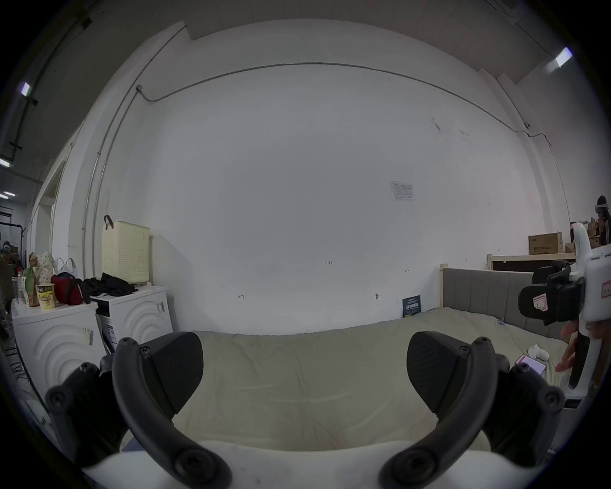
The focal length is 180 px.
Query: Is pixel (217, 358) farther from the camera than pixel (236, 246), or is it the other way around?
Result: pixel (236, 246)
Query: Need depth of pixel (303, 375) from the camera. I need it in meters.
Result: around 0.64 m
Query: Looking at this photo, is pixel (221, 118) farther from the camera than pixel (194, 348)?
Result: yep
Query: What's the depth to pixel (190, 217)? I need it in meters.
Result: around 1.25 m
